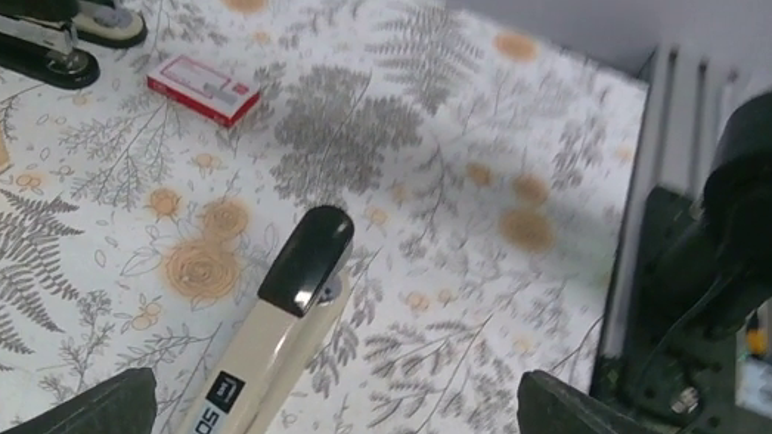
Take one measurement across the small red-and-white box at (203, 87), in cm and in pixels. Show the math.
True size ≈ 7.1 cm
Endpoints: (160, 65), (248, 111)
Size in the image = √((248 - 160)² + (111 - 65)²) = 99 px
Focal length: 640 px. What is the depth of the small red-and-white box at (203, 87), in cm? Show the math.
Distance = focal length · true size / size in the image = 640 · 7.1 / 99 = 45.9 cm
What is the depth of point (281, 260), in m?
0.310
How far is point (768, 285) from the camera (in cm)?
34.6
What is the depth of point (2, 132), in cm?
40.0
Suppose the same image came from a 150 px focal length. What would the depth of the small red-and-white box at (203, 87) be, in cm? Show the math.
Distance = focal length · true size / size in the image = 150 · 7.1 / 99 = 10.8 cm
